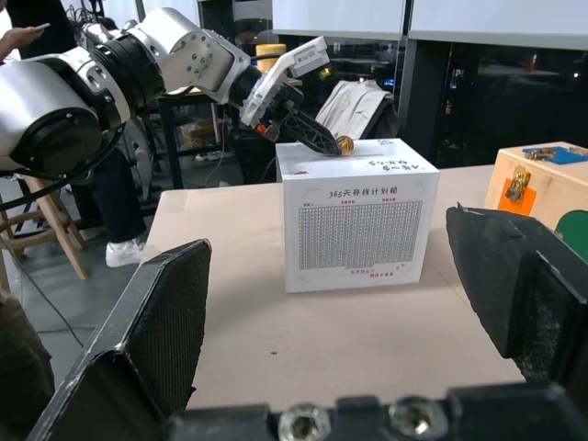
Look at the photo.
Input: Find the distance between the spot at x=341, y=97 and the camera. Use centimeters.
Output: That's 133.1cm.
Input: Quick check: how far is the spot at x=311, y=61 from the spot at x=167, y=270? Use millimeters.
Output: Approximately 347mm.
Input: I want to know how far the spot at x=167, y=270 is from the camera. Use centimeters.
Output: 7.5cm from the camera.
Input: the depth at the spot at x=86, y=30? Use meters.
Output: Depth: 0.315m.
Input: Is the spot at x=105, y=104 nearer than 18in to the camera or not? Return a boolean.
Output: True
